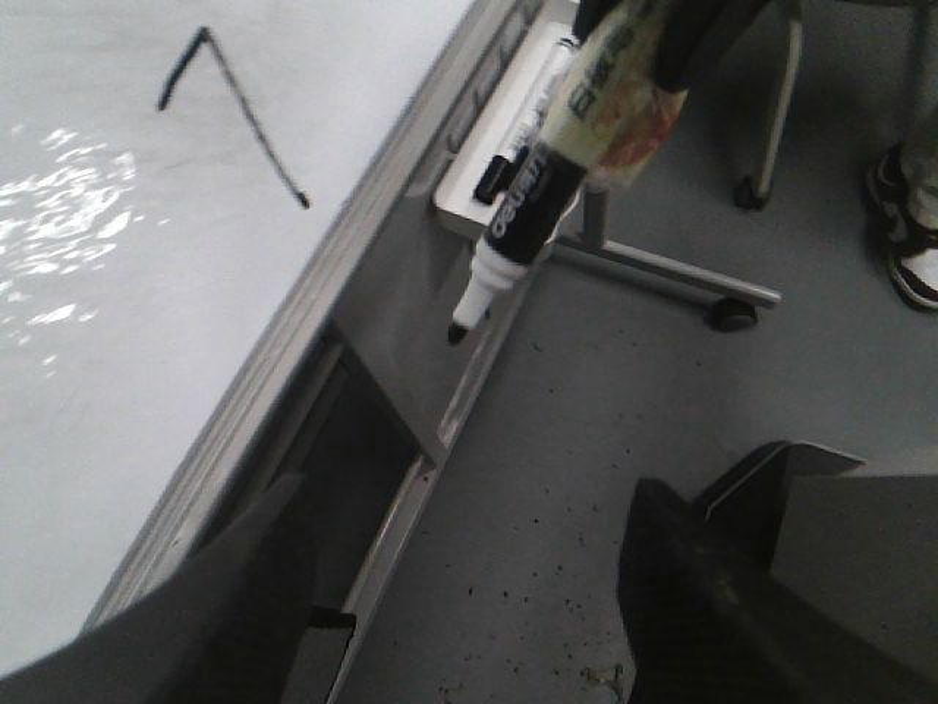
> Along the gripper frame's vertical axis, how far is the marker @ column 588, row 113 from where the gripper points in centimeters? Count down as positive.
-5.9
> State whether the marker @ column 588, row 113 appears left or right of the gripper.
right
> What forward distance along the approach axis separates the fingertips from the marker @ column 588, row 113 in centimeters?
6.9
